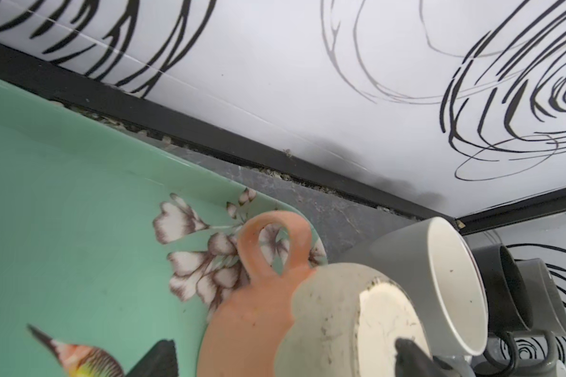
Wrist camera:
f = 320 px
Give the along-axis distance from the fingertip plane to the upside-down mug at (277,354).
2.2 centimetres.
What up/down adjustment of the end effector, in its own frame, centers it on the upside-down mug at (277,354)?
Down by 3.4 centimetres.
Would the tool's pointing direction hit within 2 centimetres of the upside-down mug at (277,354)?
No.
